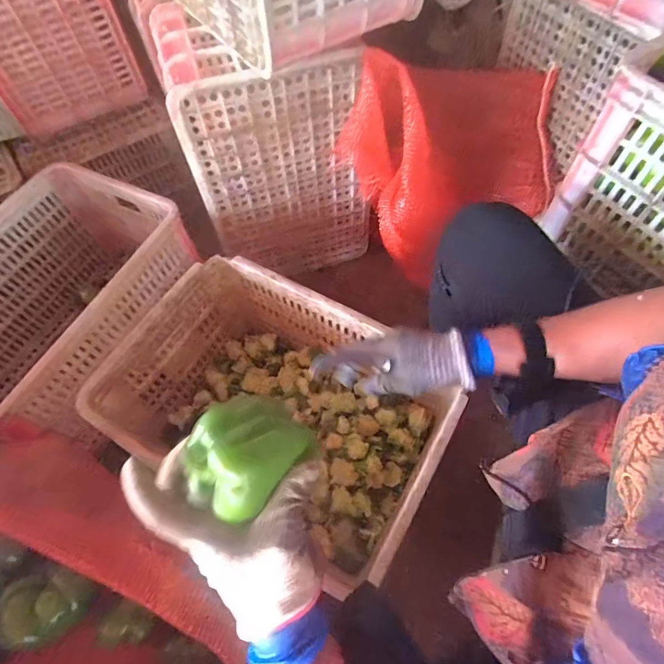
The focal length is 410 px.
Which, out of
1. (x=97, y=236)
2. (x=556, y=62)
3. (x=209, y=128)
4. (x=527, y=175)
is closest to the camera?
(x=209, y=128)

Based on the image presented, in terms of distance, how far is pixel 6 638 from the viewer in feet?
1.438

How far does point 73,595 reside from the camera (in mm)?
456

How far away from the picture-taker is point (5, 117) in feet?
2.838

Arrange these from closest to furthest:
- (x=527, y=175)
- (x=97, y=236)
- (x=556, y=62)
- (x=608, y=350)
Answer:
(x=608, y=350)
(x=556, y=62)
(x=527, y=175)
(x=97, y=236)

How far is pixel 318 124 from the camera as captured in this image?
715 mm

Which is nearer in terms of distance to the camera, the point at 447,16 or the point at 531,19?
the point at 531,19

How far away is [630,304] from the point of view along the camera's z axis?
0.392 metres

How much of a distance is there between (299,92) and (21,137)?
2.314 ft

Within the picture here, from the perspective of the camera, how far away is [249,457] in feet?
0.896

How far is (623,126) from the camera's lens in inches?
19.12

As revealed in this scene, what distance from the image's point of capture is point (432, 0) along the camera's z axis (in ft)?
3.318

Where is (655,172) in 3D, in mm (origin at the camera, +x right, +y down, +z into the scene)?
(386, -190, 485)

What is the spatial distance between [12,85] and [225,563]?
103.5 centimetres

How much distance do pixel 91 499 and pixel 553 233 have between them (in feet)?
2.544

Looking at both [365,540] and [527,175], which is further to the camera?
[527,175]

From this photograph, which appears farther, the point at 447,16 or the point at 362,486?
the point at 447,16

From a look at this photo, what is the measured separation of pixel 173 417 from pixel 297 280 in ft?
1.486

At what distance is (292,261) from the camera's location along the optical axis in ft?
3.317

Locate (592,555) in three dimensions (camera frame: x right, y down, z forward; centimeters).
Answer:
(19.6, 16.8, 30.7)

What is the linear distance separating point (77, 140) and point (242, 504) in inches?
39.77

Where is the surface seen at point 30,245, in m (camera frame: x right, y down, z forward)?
(-0.656, -0.188, 0.888)

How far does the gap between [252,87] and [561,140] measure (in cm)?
61.4
